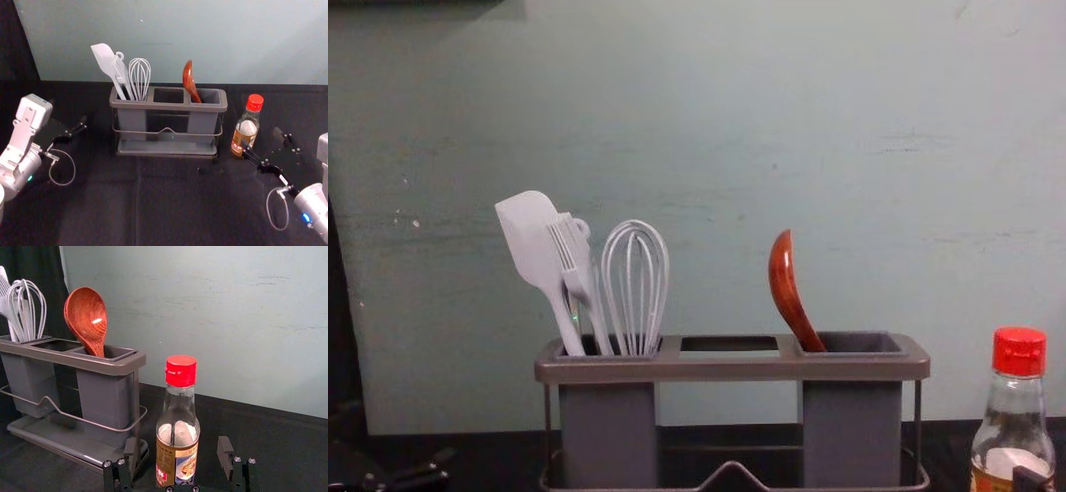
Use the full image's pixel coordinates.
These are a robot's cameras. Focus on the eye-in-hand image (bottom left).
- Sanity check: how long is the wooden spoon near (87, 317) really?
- about 7.6cm
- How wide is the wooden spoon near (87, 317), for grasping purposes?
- about 5.2cm
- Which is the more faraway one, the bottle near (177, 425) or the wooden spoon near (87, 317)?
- the wooden spoon
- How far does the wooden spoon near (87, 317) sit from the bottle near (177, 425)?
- about 17.8cm
